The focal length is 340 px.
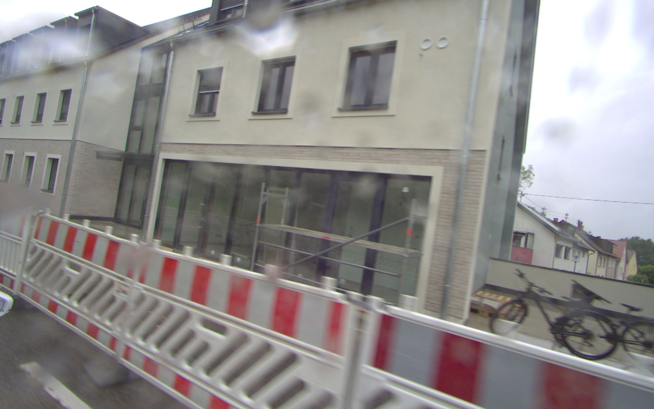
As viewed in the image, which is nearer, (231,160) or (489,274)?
(231,160)

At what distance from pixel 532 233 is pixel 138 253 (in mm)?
34730

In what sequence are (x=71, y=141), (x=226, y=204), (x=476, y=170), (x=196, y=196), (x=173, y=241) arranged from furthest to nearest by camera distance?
1. (x=71, y=141)
2. (x=226, y=204)
3. (x=196, y=196)
4. (x=173, y=241)
5. (x=476, y=170)

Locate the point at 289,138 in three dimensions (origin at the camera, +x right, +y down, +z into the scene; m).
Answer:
(-0.91, -1.68, 7.77)

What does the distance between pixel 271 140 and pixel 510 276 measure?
9.06 meters

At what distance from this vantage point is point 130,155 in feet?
40.4

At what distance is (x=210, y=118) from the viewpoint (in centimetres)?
923

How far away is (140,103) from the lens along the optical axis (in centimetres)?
1496

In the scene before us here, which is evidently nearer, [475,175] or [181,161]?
[475,175]

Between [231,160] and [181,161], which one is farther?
[181,161]

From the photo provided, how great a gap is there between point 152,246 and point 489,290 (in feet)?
36.7

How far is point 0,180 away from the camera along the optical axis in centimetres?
1702

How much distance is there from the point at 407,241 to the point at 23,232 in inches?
290

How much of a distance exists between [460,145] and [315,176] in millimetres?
3749

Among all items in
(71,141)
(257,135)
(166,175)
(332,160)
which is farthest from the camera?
(71,141)

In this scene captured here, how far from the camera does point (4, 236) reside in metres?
4.12

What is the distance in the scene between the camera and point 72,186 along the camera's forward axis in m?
13.1

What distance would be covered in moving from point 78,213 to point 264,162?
10.0 metres

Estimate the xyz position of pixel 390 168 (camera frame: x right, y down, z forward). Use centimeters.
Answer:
(118, -83, 639)

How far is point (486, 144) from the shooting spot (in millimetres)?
5582

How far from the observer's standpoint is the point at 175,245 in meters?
9.69

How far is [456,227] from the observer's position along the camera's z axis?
5581mm

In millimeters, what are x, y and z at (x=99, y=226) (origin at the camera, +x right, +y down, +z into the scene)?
(-9555, 527, 14028)
